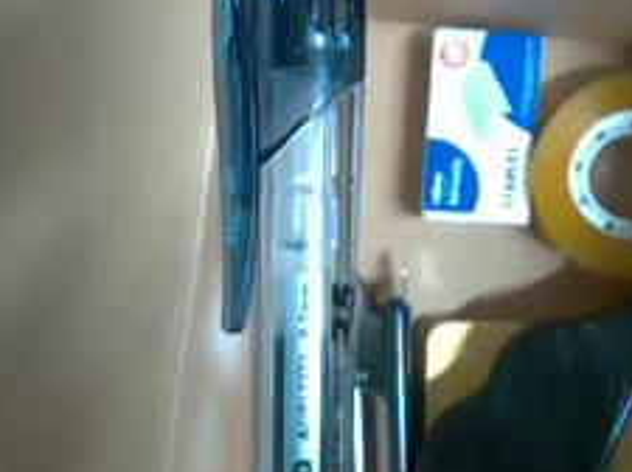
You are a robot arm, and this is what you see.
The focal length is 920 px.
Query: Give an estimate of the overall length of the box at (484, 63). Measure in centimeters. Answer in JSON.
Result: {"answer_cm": 5.3}
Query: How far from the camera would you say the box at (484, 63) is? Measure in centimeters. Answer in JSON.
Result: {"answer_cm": 25.3}
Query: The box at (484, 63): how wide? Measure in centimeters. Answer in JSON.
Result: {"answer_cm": 2.9}
